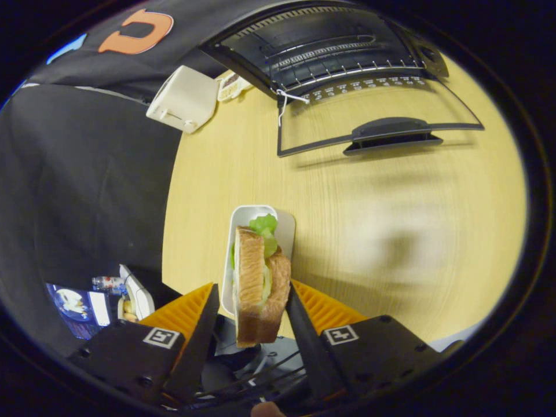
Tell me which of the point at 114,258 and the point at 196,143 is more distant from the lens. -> the point at 114,258
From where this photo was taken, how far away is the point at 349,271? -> 6.8 inches
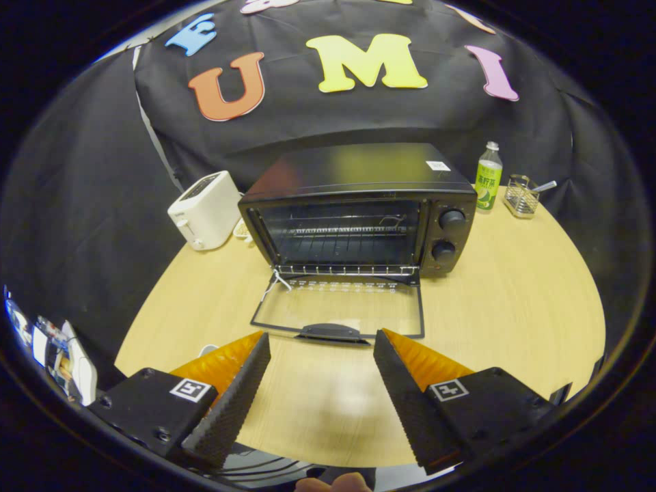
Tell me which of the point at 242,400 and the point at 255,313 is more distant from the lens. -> the point at 255,313
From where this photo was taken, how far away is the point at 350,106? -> 21.7 inches
